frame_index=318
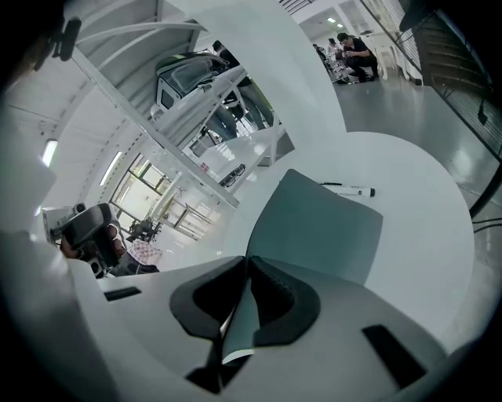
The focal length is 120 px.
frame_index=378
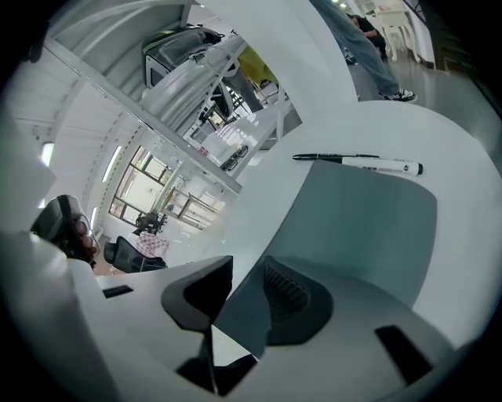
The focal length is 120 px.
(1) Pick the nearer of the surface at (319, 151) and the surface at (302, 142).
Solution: The surface at (319, 151), I think.
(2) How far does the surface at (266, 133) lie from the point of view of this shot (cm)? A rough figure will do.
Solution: Around 51 centimeters.
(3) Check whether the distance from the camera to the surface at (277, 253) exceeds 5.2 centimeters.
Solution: Yes
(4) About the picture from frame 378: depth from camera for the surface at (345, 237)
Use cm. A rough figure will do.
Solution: Approximately 10 centimeters.
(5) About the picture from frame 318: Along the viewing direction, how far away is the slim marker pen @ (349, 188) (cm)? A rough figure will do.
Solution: Roughly 17 centimeters.
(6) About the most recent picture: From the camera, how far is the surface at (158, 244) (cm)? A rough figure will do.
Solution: I'd say 207 centimeters.
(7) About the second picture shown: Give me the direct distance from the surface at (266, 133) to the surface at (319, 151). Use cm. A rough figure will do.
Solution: They're about 39 centimeters apart.
